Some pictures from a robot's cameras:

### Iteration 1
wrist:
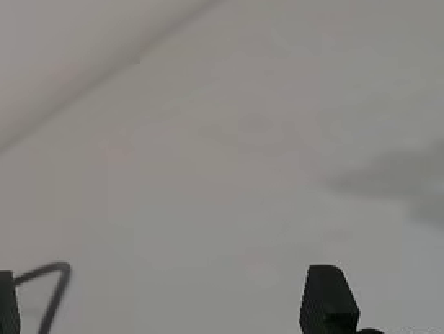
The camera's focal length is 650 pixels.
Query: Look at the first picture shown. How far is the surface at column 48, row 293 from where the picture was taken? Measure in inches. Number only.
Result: 15.7

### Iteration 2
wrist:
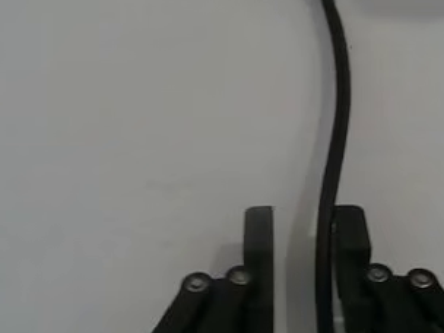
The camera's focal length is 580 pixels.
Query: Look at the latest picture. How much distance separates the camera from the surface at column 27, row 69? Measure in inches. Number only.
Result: 9.1
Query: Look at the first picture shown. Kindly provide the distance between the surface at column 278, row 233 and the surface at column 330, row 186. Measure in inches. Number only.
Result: 2.0
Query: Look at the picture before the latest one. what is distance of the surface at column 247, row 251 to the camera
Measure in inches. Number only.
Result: 15.6
